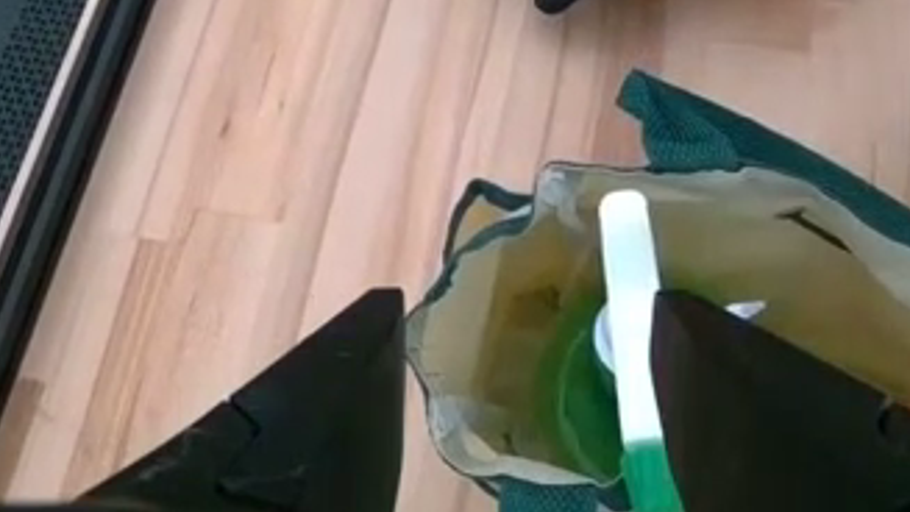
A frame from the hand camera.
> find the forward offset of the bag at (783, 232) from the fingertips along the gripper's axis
13.4 cm
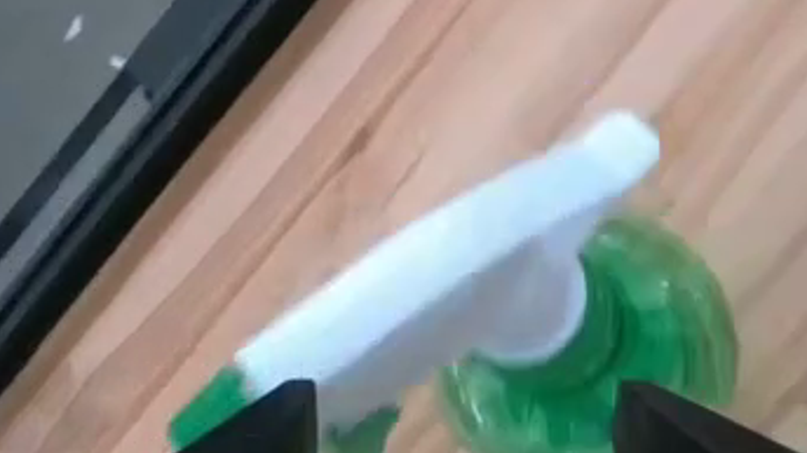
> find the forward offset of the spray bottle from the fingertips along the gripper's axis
2.9 cm
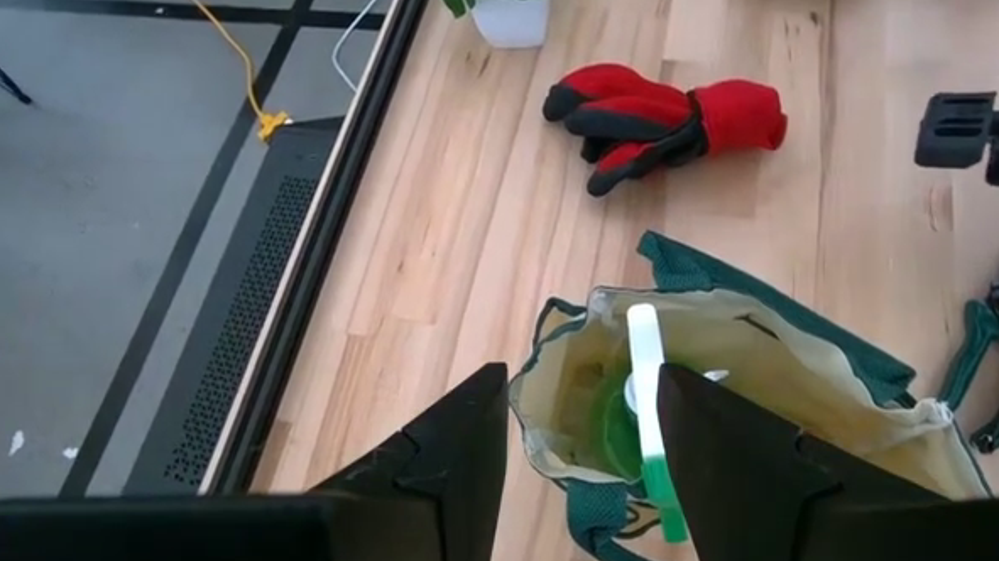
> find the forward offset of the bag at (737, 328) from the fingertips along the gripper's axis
13.6 cm
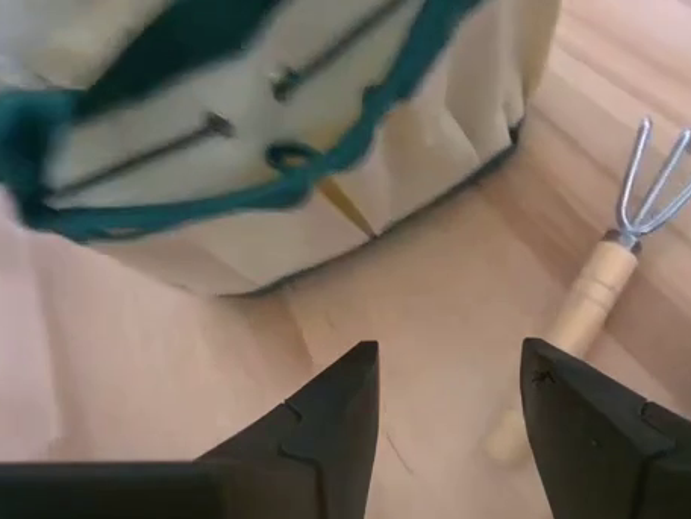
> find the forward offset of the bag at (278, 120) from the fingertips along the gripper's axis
5.5 cm
